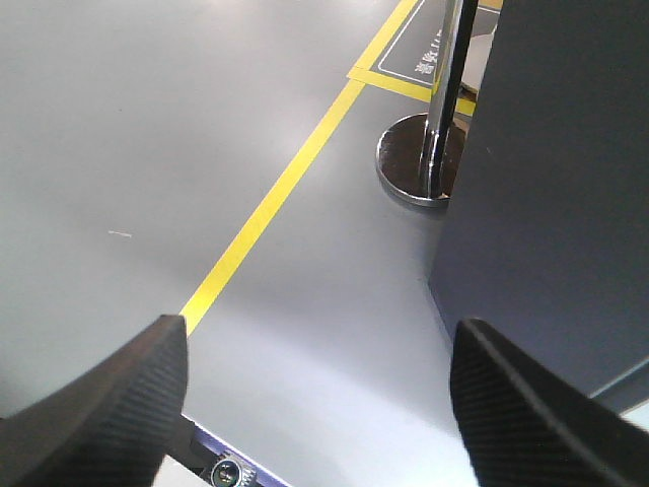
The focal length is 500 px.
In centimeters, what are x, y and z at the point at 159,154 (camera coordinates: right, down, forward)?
(-49.3, -23.2, 150.2)

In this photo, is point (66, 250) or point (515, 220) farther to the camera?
point (66, 250)

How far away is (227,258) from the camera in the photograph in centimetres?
128.2

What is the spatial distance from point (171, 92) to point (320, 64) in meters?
0.49

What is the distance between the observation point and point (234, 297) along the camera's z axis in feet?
4.00

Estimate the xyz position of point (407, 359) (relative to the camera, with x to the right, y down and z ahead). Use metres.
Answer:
(0.174, 0.272, 1.087)

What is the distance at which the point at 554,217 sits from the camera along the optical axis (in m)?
0.55

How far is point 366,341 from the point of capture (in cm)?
112.1

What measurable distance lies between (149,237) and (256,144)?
40.3 centimetres

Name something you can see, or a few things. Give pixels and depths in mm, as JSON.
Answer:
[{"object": "door", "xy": [548, 183], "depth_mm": 548}, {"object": "grey floor", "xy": [151, 152], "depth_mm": 1511}]

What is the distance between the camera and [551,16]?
1.533 feet

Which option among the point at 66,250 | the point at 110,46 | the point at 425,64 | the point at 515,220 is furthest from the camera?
the point at 110,46

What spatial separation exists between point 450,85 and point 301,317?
0.62 meters

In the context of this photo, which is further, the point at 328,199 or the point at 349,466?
the point at 328,199

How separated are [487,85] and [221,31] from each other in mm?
1394

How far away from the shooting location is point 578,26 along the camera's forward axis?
1.419 ft

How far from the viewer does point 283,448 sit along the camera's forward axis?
1022 mm

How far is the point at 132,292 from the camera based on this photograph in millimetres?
1255
